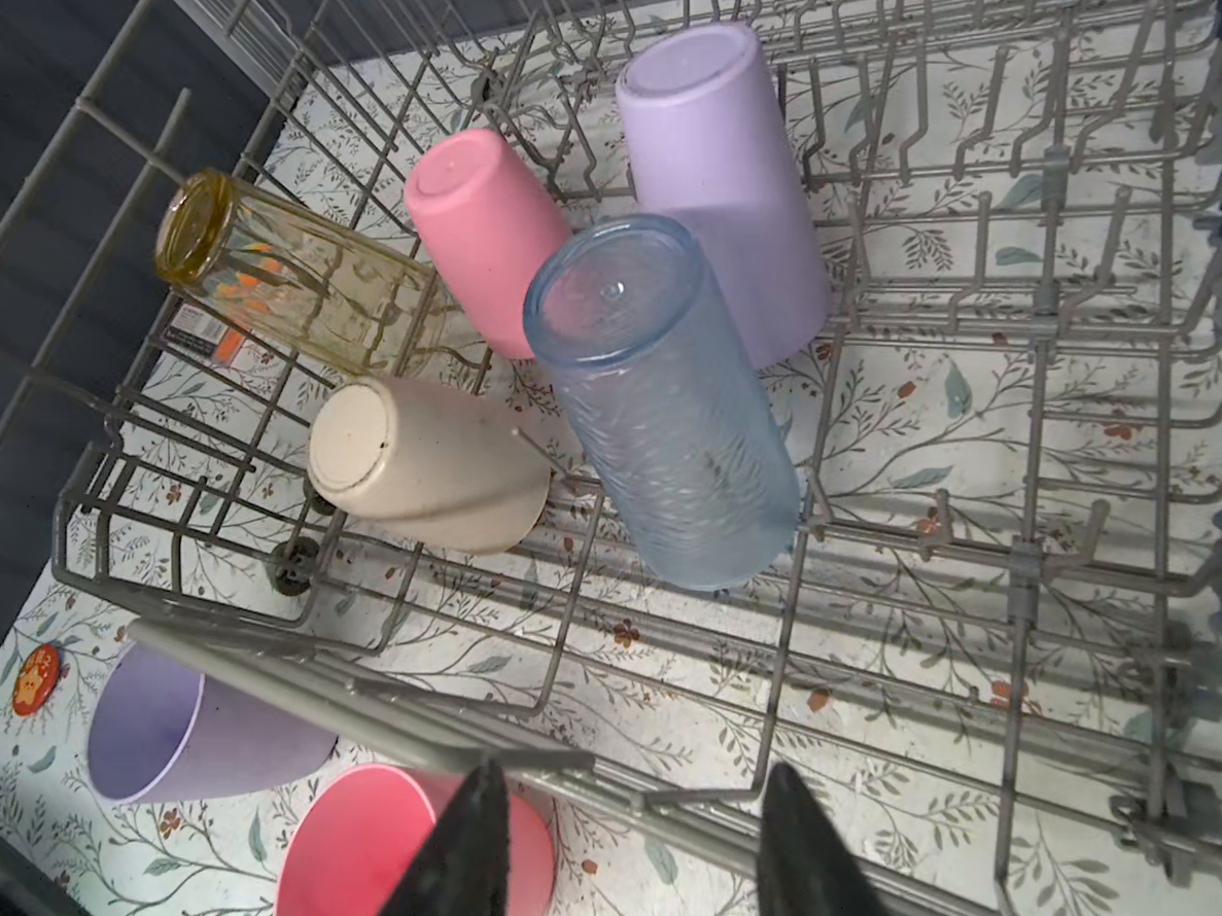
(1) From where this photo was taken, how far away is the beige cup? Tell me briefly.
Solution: 29.7 cm, roughly.
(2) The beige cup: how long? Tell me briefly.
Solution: Roughly 11.8 cm.
